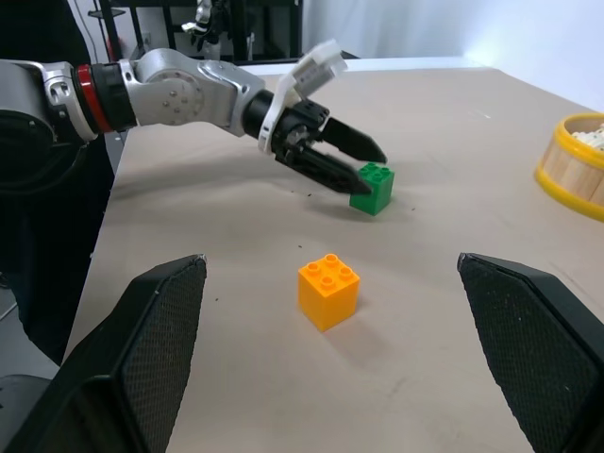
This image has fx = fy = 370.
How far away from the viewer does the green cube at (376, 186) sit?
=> 35.6 centimeters
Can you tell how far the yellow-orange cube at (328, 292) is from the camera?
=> 24.2 centimeters
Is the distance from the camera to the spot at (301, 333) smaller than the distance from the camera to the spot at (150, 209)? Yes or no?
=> yes
